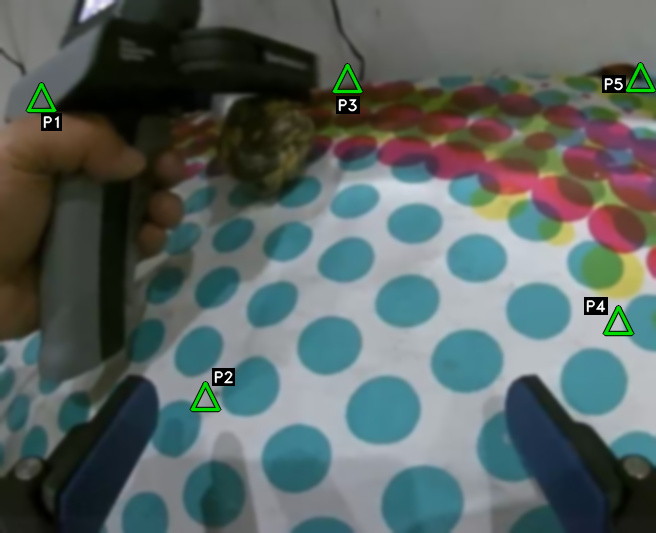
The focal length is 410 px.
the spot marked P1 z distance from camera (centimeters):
11.2
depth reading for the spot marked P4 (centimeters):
12.1
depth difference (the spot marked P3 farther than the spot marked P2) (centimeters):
13.8
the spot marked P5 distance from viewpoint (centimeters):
20.5
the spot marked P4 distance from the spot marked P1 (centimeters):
22.1
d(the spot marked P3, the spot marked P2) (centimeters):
24.6
